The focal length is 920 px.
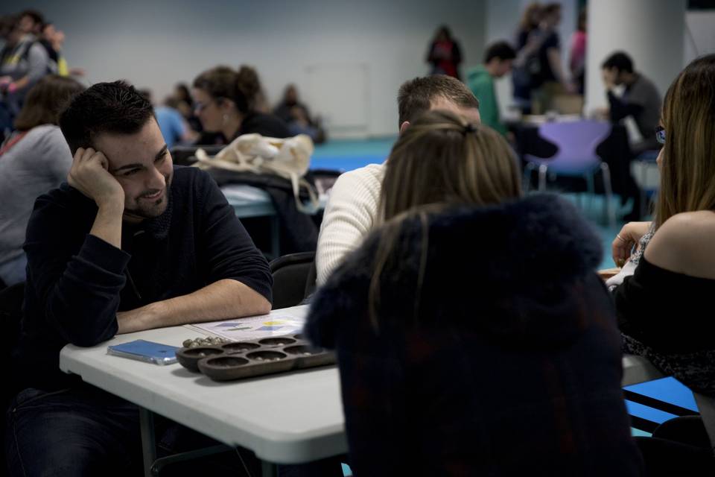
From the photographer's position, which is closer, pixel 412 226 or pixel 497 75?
pixel 412 226

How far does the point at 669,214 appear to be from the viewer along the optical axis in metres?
1.81

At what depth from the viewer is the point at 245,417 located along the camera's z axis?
1.34 m

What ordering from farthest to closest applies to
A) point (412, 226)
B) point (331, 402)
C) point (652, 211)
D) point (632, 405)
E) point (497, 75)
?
point (497, 75) → point (632, 405) → point (652, 211) → point (331, 402) → point (412, 226)

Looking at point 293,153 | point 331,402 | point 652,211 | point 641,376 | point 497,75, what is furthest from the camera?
point 497,75

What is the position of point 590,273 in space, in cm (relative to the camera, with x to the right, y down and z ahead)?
(32, 5, 126)

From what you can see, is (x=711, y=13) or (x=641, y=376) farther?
(x=711, y=13)

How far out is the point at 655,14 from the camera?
902 centimetres

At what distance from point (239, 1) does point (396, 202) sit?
647 inches

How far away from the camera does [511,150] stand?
4.15 feet

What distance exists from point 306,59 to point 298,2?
107 centimetres

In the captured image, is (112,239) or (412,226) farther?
(112,239)

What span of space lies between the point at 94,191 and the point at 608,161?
6150mm

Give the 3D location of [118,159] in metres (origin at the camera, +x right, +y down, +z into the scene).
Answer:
(-0.55, -0.18, 2.11)

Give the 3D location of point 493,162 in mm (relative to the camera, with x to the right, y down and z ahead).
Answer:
(182, -101, 1236)

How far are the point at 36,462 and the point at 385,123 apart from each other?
54.7ft

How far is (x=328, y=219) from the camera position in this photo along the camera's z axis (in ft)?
7.48

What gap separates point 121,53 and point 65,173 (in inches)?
523

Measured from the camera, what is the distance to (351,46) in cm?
1777

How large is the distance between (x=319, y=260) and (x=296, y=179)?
2073mm

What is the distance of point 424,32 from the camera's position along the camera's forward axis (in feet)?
60.5

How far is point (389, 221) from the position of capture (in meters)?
1.18

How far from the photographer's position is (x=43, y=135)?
11.2 ft
